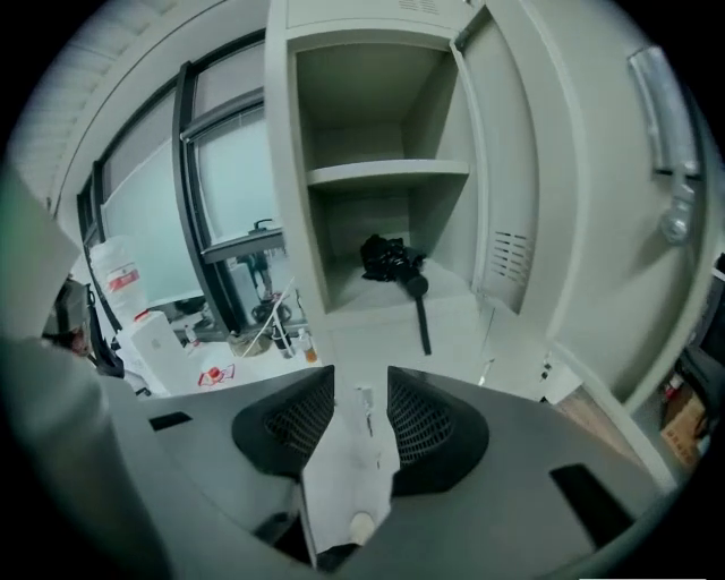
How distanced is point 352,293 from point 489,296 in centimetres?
22.7

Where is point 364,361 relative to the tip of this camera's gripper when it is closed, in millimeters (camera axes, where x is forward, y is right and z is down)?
(185, 8, 80)

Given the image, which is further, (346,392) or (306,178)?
(346,392)

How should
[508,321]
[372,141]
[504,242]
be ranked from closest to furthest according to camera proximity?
[504,242]
[508,321]
[372,141]

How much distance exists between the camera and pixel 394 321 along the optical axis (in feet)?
0.858

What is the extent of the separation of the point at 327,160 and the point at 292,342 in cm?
99.9

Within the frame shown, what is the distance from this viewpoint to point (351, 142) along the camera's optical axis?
1.558ft

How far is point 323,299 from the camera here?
0.808 ft

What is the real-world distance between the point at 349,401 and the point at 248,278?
3.483ft

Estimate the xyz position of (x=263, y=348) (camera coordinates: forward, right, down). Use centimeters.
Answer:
(101.5, -66.9, 40.7)

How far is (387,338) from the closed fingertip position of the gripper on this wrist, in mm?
176

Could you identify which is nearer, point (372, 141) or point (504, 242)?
point (504, 242)

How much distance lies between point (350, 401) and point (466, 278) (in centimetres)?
35.7

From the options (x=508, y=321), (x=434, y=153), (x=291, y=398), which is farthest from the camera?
(x=434, y=153)

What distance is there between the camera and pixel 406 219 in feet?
1.954

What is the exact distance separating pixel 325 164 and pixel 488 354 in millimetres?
714

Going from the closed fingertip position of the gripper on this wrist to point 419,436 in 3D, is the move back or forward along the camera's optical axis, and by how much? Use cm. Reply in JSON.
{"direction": "back", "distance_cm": 4.5}

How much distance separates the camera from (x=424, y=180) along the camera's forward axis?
1.059 ft

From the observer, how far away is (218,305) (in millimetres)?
975

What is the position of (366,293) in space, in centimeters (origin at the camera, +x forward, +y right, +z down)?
(30.4, 0.5, 1.1)

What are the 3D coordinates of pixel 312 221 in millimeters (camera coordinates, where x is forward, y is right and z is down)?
(230, -73, -95)

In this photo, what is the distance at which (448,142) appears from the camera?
25.4 centimetres

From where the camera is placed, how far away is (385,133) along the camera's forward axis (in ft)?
1.530

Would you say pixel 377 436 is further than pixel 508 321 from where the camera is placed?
Yes

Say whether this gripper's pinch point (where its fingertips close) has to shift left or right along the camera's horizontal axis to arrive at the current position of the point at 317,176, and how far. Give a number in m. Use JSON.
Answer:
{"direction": "left", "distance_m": 0.058}

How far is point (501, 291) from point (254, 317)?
4.627ft

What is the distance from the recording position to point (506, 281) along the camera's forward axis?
0.190m
